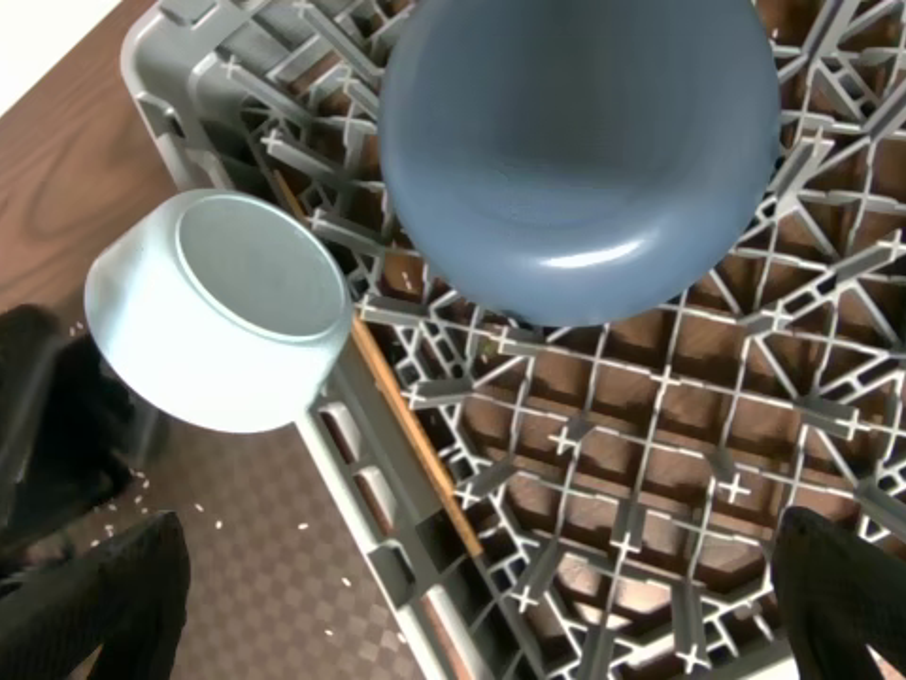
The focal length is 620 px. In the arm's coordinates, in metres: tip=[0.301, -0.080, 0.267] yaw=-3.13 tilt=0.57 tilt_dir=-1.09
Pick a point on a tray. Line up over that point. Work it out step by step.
Tray: at (631, 435)
Going straight down, the gripper lands at: (616, 431)
Offset right in the image ≈ 0.008 m
Offset up in the image ≈ -0.002 m
Image right, in the arm's axes = (cos(yaw), sin(yaw)) = (cos(-3.13), sin(-3.13)) = (-1.000, -0.012)
Image up, in the arm's axes = (-sin(yaw), cos(yaw)) = (0.012, -1.000)
Move = offset right * image right + offset up * image up = 0.008 * (-1.000, -0.012) + (-0.002) * (0.012, -1.000) = (-0.008, 0.002) m
Target = tip + move = (0.301, -0.080) + (-0.008, 0.002) = (0.293, -0.078) m
Length of the move = sqrt((-0.008)^2 + 0.002^2) = 0.008 m
Already lined up (within 0.02 m)? 0.008 < 0.02, so yes
